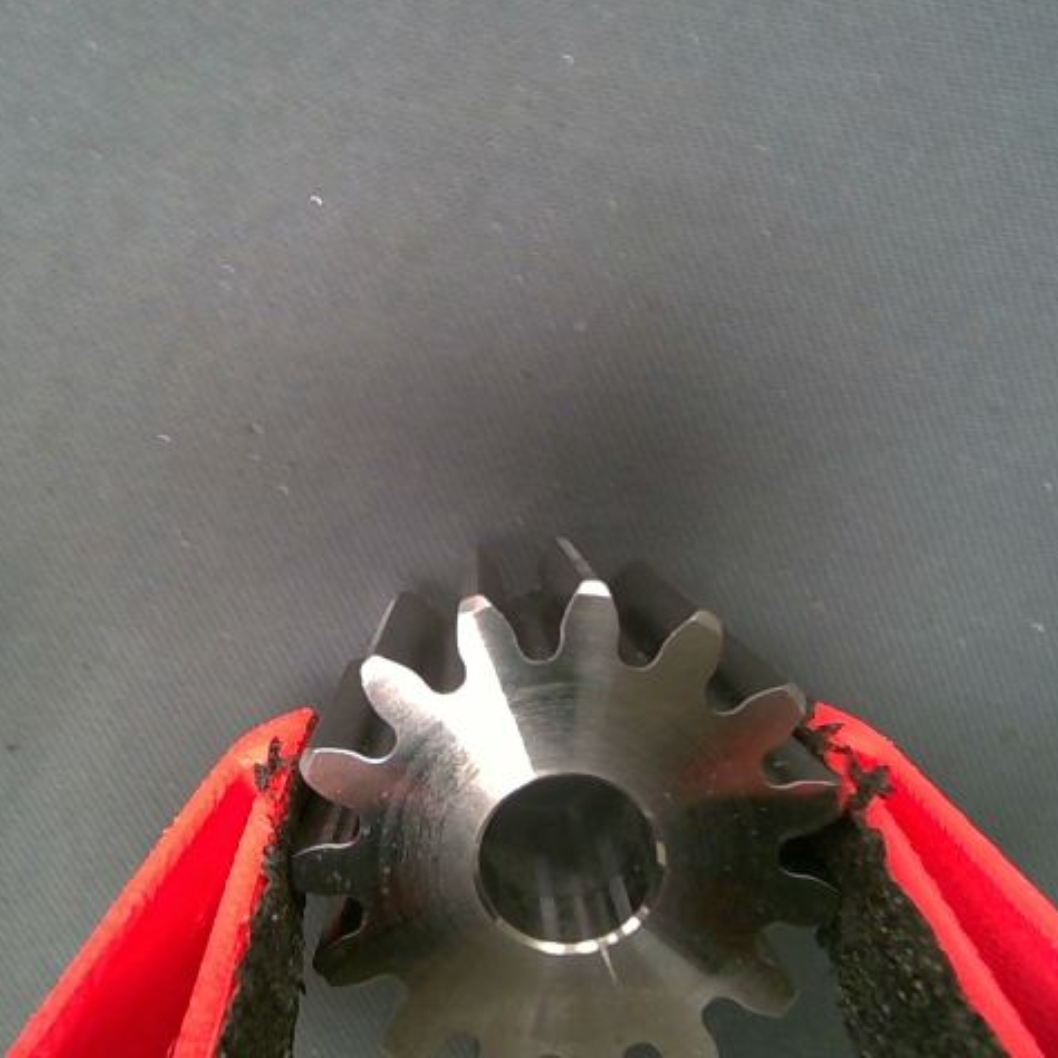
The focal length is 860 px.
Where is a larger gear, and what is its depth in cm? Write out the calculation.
Position in the image: (539, 929)
Endpoints: (324, 800), (835, 800)
Size in the image = 835 - 324 = 511 px
Physical size ≈ 4.5 cm
Depth = focal length * physical size / size in the image = 860 * 4.5 / 511 = 7.6 cm
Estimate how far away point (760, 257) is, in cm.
11.5
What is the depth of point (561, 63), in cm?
10.8
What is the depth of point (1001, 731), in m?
0.127
